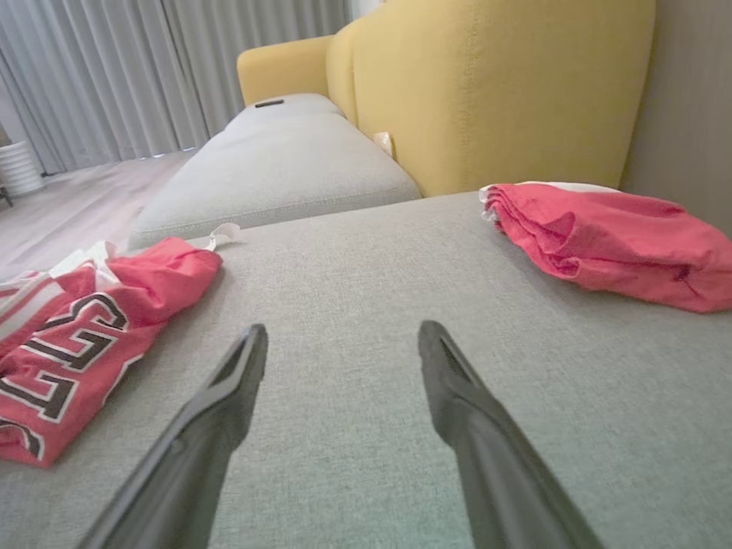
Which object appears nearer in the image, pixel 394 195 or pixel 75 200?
pixel 394 195

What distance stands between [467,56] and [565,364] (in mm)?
502

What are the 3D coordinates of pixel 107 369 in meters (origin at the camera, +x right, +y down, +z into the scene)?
(-0.152, 0.056, 0.206)

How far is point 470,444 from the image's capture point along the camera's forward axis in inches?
2.94

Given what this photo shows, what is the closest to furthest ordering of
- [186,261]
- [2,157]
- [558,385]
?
[558,385]
[186,261]
[2,157]

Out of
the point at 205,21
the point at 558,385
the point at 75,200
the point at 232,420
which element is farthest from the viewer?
the point at 205,21

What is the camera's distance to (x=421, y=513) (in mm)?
159

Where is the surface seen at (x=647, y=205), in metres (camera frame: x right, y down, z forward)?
(0.230, -0.056, 0.323)

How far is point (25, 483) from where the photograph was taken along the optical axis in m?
0.17

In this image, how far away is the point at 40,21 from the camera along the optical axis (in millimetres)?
2929

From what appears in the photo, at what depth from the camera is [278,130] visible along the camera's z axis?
117.8cm

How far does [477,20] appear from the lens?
54.4 centimetres

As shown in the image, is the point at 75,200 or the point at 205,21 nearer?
the point at 75,200

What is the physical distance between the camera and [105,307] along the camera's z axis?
21.6 centimetres

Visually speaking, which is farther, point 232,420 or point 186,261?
point 186,261

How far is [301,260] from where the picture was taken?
0.35m

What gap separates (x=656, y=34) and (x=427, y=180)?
0.39m

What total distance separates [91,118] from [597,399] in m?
4.33

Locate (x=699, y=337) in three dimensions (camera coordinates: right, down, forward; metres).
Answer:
(0.206, 0.039, 0.238)

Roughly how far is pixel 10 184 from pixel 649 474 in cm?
382.8

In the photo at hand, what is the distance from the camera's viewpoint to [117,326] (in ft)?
0.72

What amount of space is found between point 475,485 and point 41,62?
4491 mm

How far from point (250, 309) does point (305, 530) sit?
6.66 inches
